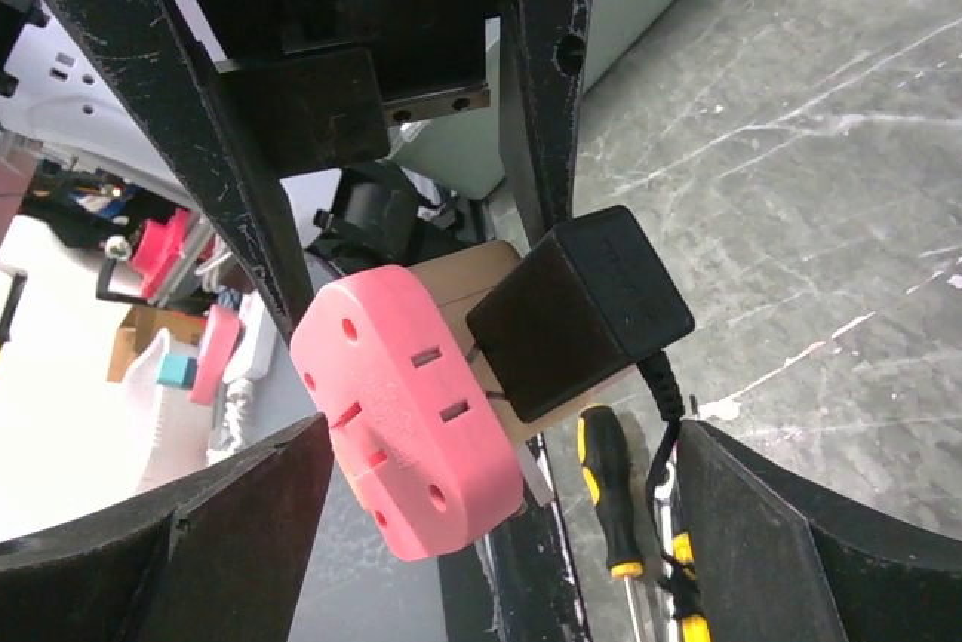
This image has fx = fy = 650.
- The pink socket block seen at (x=423, y=448) is the destination. Which way should the black plug seen at (x=584, y=312) be pushed: left or right?
- left
- If the robot picked up the black plug seen at (x=584, y=312), which way would it have to carry it in the image to reach the pink socket block seen at (x=423, y=448), down or up?
- down
